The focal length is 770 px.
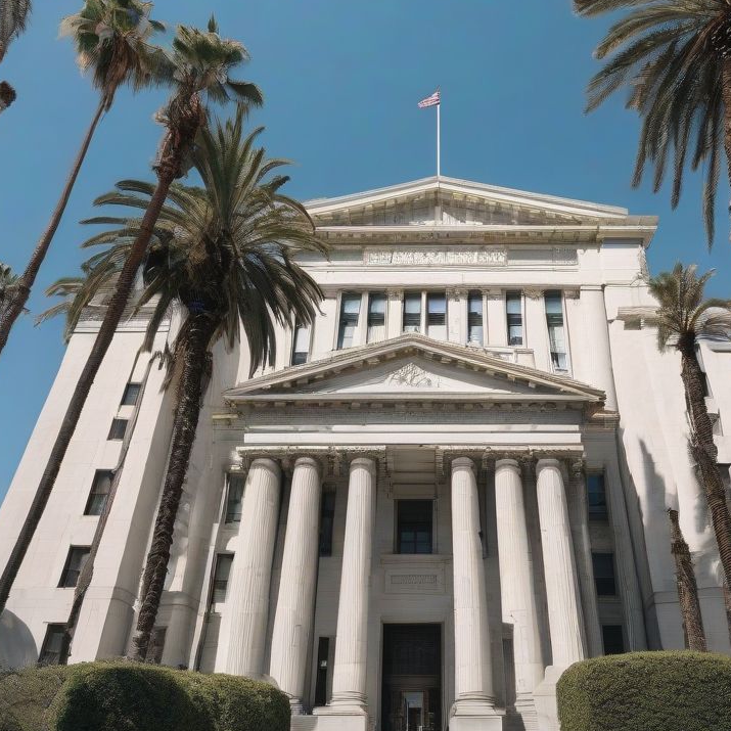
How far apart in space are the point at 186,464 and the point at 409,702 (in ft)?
47.9

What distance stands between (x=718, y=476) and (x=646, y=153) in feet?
38.6

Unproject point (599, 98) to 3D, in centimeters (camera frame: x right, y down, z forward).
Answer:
(710, -811, 2266)

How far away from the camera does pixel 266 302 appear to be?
26.7 metres

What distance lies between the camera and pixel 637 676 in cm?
1789

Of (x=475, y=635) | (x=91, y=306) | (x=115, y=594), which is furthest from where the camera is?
(x=91, y=306)

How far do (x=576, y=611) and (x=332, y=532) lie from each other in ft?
36.6

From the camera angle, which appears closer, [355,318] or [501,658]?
[501,658]

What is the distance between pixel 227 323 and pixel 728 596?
20154mm

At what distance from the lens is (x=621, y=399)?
36.8m

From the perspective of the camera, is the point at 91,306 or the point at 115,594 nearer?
the point at 115,594

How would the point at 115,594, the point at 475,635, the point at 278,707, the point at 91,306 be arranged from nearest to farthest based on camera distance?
the point at 278,707, the point at 475,635, the point at 115,594, the point at 91,306

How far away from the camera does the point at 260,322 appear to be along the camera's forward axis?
2577cm

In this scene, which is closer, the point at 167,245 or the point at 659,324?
the point at 167,245

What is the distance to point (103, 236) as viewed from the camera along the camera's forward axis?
25635mm

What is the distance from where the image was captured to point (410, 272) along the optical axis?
137 feet

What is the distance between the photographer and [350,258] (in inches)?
1681

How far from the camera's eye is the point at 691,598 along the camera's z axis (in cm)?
2668

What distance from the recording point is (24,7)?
19126 millimetres

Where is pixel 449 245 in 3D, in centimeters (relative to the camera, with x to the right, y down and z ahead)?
(466, -666, 4236)

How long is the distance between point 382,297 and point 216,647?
19.2 meters

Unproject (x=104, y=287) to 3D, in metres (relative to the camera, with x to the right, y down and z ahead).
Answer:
(-9.42, -2.85, 28.55)

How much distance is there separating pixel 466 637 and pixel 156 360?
21.1 meters
